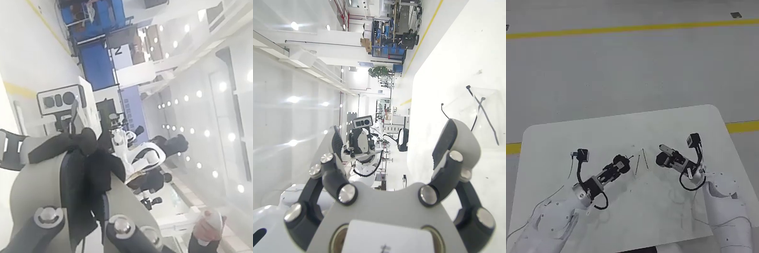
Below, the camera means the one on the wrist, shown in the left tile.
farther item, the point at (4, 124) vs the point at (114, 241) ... The point at (4, 124)
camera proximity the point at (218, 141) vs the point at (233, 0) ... The point at (233, 0)
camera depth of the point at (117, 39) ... 5.8 m
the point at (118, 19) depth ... 5.4 m
